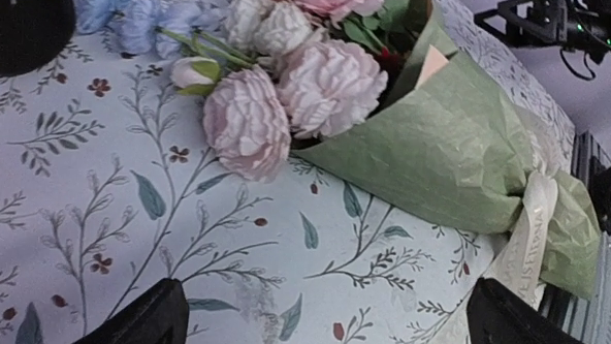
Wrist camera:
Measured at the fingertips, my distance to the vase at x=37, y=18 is 23 centimetres.
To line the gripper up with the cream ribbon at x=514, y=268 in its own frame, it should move 15 centimetres right and 12 centimetres down.
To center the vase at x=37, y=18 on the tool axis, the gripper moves 19 centimetres left and 8 centimetres up.
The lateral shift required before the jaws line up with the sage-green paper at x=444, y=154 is 8 centimetres right.
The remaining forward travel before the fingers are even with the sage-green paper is 13 centimetres.
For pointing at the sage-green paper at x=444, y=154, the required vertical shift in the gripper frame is down.
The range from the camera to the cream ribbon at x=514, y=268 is 24 centimetres.
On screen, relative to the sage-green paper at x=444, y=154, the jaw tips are lower.
